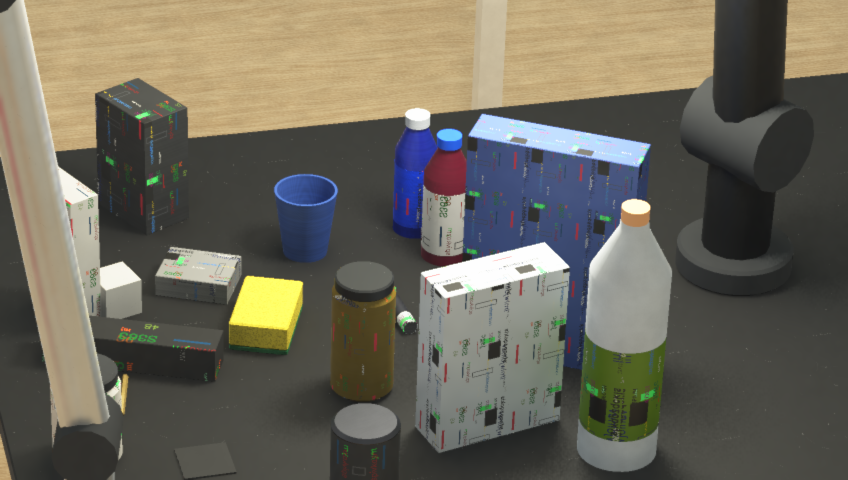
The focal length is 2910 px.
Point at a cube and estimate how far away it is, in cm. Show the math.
Pixel: (120, 291)
Endpoints: (120, 262), (121, 318)
Span in pixels = sqrt((121 - 120)^2 + (318 - 262)^2) = 56 px
Real span: about 6.7 cm
Distance from the camera = focal length * real span / span in pixels = 2910 * 6.7 / 56 = 348.2 cm
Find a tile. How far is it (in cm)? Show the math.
Pixel: (205, 461)
Endpoints: (179, 464), (230, 457)
Span in pixels = sqrt((230 - 179)^2 + (464 - 457)^2) = 51 px
Real span: about 5.7 cm
Distance from the camera = focal length * real span / span in pixels = 2910 * 5.7 / 51 = 325.2 cm
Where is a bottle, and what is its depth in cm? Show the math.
Pixel: (624, 346)
Endpoints: (585, 332), (665, 338)
Span in pixels = sqrt((665 - 585)^2 + (338 - 332)^2) = 80 px
Real span: about 8.6 cm
Distance from the camera = focal length * real span / span in pixels = 2910 * 8.6 / 80 = 312.8 cm
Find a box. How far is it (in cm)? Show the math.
Pixel: (142, 155)
Endpoints: (141, 80), (143, 232)
Span in pixels = sqrt((143 - 141)^2 + (232 - 80)^2) = 152 px
Real span: about 18.7 cm
Distance from the camera = focal length * real span / span in pixels = 2910 * 18.7 / 152 = 358.0 cm
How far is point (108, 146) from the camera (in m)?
3.584
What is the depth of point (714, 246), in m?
3.518
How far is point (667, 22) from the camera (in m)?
5.624
